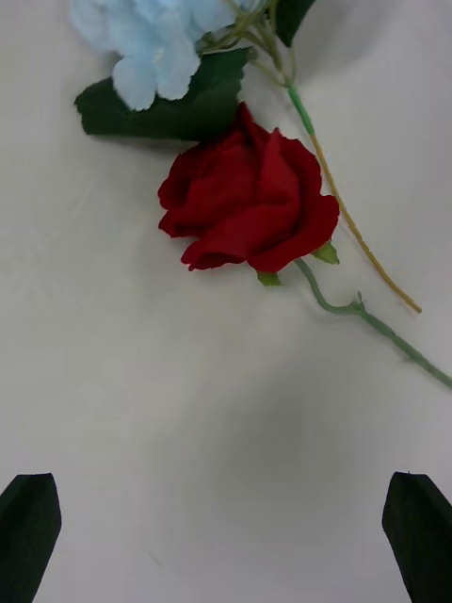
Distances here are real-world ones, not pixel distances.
The spot at pixel (110,56) and the spot at pixel (109,188) sit about 7 centimetres from each other.
Along the camera's viewing axis, the spot at pixel (407,267) is 26 centimetres out.
From the camera's viewpoint, the farther of the spot at pixel (109,188) and the spot at pixel (299,132) is the spot at pixel (299,132).
